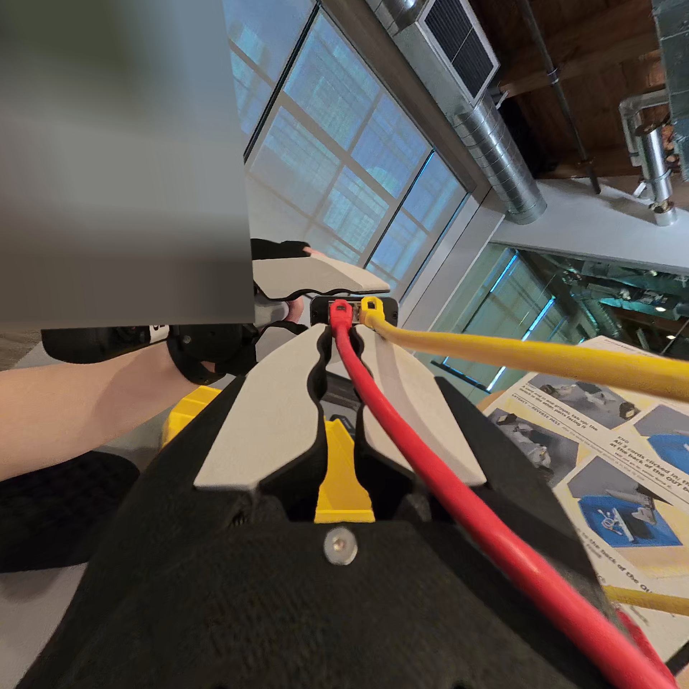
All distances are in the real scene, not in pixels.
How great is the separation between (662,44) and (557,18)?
120.3 cm

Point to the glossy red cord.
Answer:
(410, 447)

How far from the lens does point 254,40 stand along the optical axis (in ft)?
7.13

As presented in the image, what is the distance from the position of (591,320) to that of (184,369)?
634.4 cm

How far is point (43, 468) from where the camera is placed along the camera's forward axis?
0.27m

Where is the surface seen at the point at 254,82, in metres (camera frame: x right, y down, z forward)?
(-0.711, -2.063, 2.277)

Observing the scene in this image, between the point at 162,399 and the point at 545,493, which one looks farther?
the point at 162,399

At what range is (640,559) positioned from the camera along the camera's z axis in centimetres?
30.5

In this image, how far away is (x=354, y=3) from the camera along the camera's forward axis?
2.21 meters

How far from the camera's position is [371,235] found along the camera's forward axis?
10.680ft

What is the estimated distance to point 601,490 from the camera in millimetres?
354

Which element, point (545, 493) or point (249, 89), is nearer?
point (545, 493)

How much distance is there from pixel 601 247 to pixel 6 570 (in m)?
3.55

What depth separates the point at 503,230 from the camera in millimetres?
3349

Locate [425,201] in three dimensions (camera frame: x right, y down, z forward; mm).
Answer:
(936, -1655, 3345)

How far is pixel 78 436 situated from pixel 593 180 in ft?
12.11

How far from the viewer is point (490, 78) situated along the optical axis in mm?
2087

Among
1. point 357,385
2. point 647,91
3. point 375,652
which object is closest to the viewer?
point 375,652
